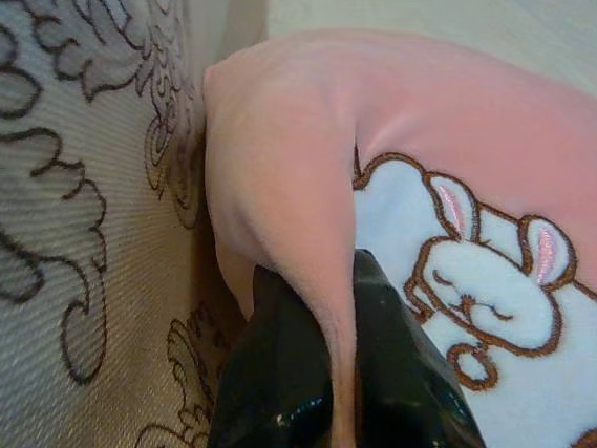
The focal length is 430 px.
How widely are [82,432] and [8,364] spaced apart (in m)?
0.025

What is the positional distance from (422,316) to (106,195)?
0.256ft

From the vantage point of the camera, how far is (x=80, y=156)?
0.284 feet

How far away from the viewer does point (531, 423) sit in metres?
0.092

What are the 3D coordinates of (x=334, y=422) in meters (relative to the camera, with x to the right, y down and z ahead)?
(0.005, 0.029, 0.063)

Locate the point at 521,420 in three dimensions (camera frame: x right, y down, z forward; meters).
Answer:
(0.047, 0.042, 0.092)

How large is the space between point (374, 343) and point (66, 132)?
0.070 meters

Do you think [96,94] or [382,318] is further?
[96,94]

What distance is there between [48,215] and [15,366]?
0.027 metres

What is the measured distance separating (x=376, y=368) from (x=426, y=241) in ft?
0.196

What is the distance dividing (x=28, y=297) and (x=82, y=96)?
43 millimetres

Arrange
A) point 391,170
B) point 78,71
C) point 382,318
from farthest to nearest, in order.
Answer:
point 391,170 > point 78,71 > point 382,318

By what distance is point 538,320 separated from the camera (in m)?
0.107

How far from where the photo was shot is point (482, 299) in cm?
10.7

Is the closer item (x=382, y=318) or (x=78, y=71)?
(x=382, y=318)

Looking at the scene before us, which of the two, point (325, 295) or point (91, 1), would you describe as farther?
point (91, 1)

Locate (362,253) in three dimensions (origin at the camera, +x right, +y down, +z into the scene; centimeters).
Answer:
(1.2, 0.6, 8.2)

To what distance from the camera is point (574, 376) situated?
9.9cm

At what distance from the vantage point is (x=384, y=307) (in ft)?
0.223

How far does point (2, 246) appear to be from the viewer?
0.228 ft

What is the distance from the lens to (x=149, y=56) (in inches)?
5.00

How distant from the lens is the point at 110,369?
9.4cm

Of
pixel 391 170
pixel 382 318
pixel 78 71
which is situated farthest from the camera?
pixel 391 170
